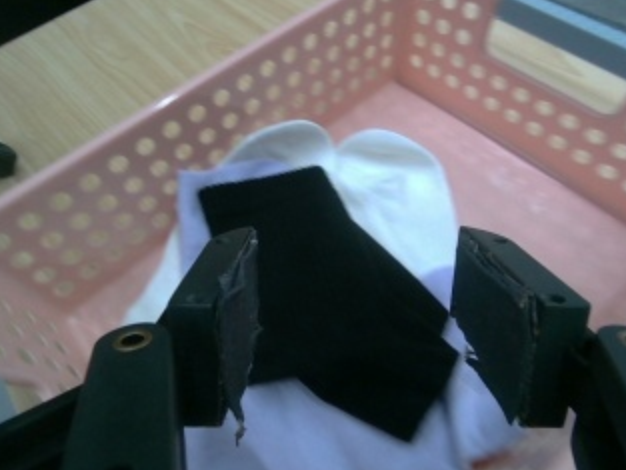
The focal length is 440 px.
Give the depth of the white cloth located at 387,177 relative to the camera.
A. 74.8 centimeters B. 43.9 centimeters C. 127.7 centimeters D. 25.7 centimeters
D. 25.7 centimeters
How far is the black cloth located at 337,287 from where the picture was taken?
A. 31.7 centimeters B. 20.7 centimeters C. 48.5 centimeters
B. 20.7 centimeters
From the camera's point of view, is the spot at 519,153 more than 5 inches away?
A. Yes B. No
A. Yes
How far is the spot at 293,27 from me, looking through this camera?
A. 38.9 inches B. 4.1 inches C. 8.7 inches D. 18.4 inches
C. 8.7 inches
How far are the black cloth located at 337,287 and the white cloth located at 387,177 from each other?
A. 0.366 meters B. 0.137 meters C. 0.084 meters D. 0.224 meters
C. 0.084 meters
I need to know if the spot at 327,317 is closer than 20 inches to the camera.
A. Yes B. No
A. Yes
